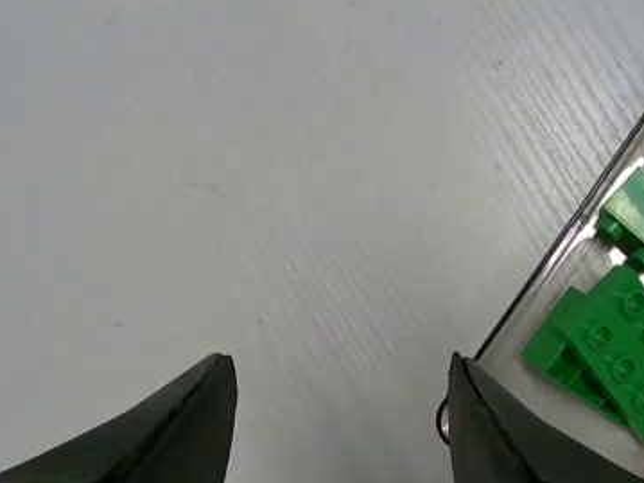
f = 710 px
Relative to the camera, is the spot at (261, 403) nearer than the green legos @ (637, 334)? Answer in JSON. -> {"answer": false}
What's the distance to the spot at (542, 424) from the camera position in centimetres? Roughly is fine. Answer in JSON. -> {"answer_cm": 10}
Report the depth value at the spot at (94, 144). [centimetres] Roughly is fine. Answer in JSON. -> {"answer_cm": 35}
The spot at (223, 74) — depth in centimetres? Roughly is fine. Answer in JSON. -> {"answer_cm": 33}
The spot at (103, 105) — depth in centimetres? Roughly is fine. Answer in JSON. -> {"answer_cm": 35}
